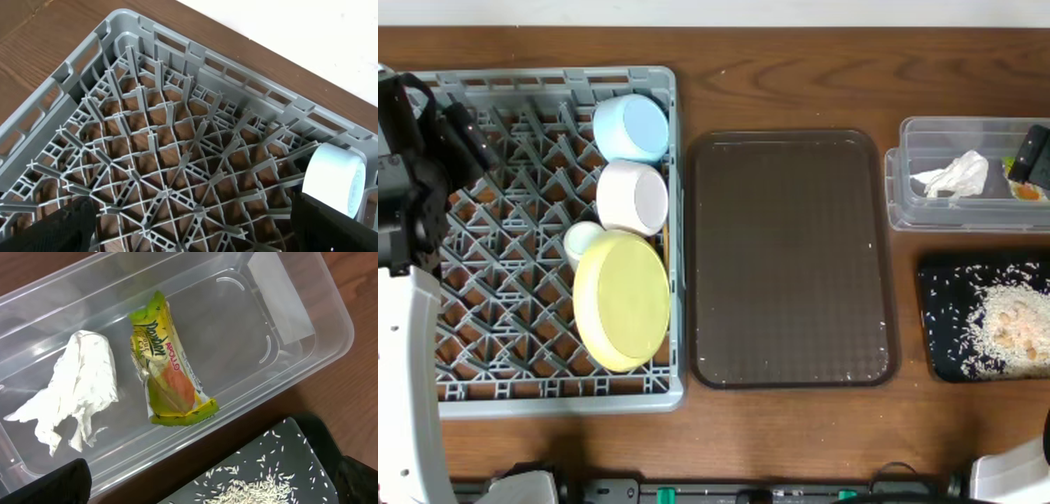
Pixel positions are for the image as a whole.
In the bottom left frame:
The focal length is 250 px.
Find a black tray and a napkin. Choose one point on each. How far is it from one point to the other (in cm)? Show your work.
Black tray: at (302, 459), depth ≈ 27.0 cm
Napkin: at (72, 394), depth ≈ 21.9 cm
Difference across the image ≈ 23.4 cm
Depth difference = 27.0 - 21.9 = 5.1 cm
Straight-line distance = √(difference across the image² + depth difference²) = √(23.4² + 5.1²) = 23.9 cm
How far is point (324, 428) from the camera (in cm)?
27.4
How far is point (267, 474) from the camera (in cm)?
26.7
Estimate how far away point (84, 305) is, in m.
0.240
